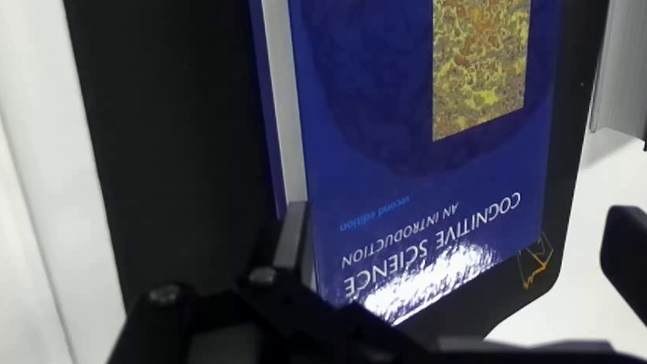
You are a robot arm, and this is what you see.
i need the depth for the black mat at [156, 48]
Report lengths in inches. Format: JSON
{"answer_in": 9}
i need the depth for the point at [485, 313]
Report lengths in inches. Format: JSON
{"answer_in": 16}
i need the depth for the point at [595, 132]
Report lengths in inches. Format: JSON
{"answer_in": 17}
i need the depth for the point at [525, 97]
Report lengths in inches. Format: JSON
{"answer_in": 12}
